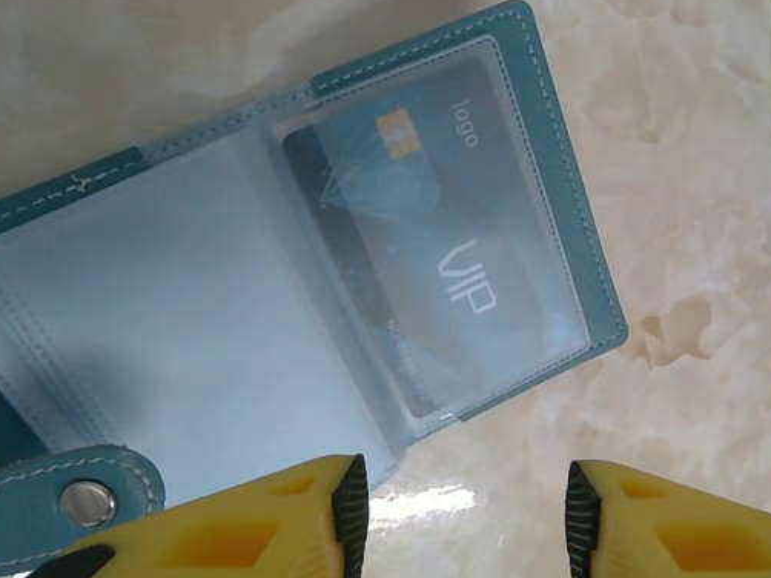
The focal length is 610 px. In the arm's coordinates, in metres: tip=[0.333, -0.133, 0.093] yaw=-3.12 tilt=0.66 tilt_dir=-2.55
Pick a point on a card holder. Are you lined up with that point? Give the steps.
Card holder: at (330, 269)
Spot straight below the gripper: (321, 379)
Offset right in the picture ≈ 0.005 m
Offset up in the picture ≈ 0.026 m
Picture right, in the arm's axes = (cos(yaw), sin(yaw)) = (cos(-3.12), sin(-3.12)) = (-1.000, -0.022)
Picture up, in the arm's axes = (-sin(yaw), cos(yaw)) = (0.022, -1.000)
Move = offset right × picture right + offset up × picture up = 0.005 × (-1.000, -0.022) + 0.026 × (0.022, -1.000) = (-0.004, -0.026) m
Goal = tip + move = (0.333, -0.133) + (-0.004, -0.026) = (0.329, -0.159) m
Distance to move = √((-0.004)² + (-0.026)²) = 0.026 m
Lined up (within 0.02 m)? 0.026 ≥ 0.02, so no
